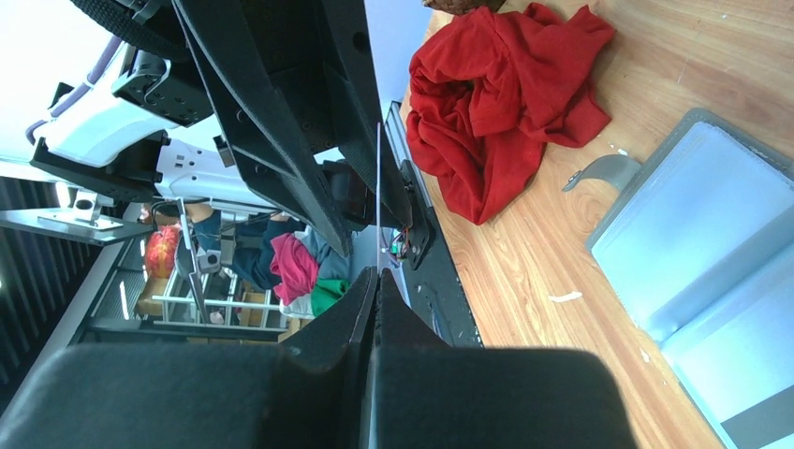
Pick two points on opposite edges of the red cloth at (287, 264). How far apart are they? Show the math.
Actual size ≈ 16.1 cm
Edges: (273, 238), (304, 294)
Apparent size = √((304 − 273)² + (294 − 238)²) = 64 px
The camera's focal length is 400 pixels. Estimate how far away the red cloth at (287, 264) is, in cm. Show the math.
Distance from the camera = focal length × actual size ÷ apparent size = 400 × 16.1 ÷ 64 = 100.6 cm
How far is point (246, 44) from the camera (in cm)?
14.7
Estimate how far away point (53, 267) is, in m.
3.178
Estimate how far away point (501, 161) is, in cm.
36.7
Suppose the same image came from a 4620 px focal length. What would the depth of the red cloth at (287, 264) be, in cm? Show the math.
Distance from the camera = focal length × actual size ÷ apparent size = 4620 × 16.1 ÷ 64 = 1162.2 cm
